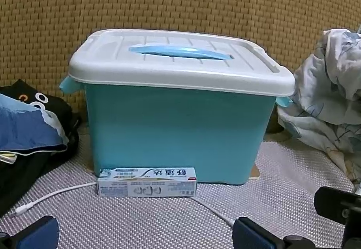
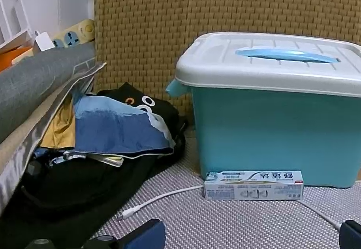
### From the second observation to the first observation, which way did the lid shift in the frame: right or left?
Left

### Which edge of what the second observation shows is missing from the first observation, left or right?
Left

